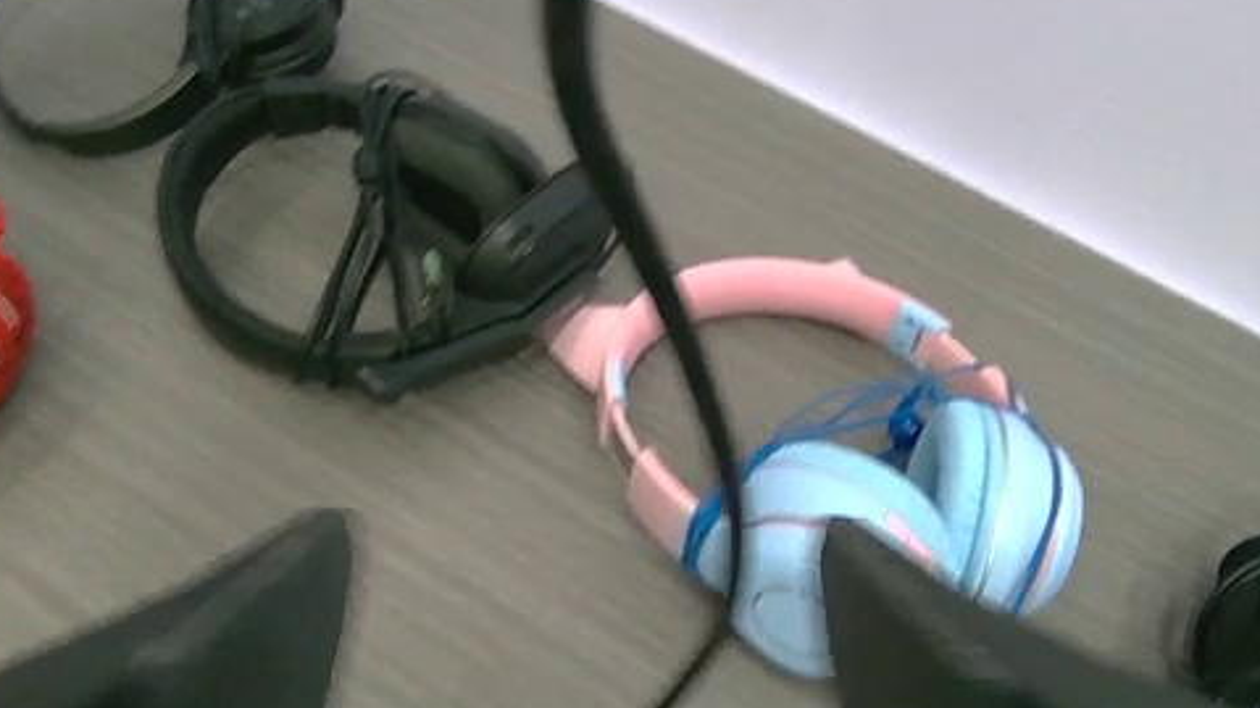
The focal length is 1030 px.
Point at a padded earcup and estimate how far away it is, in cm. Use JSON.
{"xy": [982, 464], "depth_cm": 37.2}
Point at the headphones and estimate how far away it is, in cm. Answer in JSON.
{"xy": [264, 14], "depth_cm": 48.3}
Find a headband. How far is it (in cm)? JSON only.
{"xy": [603, 343], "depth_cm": 44.3}
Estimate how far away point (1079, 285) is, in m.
0.560
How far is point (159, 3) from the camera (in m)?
0.567
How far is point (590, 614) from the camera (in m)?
0.390
